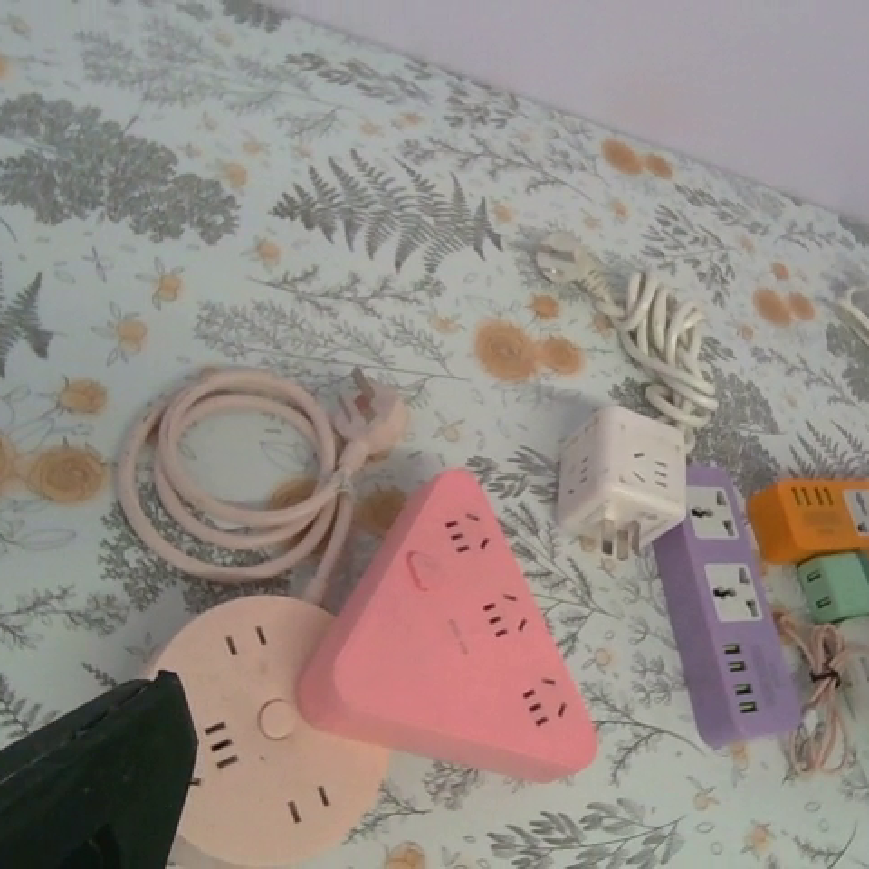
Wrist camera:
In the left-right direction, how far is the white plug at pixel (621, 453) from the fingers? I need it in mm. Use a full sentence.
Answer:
To line the gripper up with the white plug at pixel (621, 453), it needs to move 39 mm to the right.
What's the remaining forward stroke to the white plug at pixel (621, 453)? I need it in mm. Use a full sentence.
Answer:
For the fingertips to be even with the white plug at pixel (621, 453), the arm must advance 308 mm.
